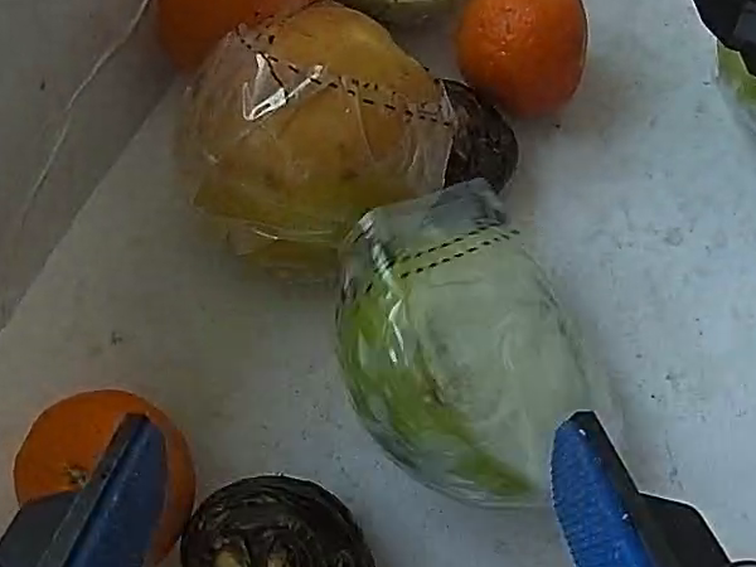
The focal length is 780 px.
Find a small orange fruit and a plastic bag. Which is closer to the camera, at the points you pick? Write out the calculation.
Small orange fruit: pixel (524, 29), depth ≈ 18.6 cm
Plastic bag: pixel (306, 126), depth ≈ 15.9 cm
Compare the depths: 15.9 < 18.6
Closer: plastic bag
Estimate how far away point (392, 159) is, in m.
0.16
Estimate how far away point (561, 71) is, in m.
0.19
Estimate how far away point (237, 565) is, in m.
0.15
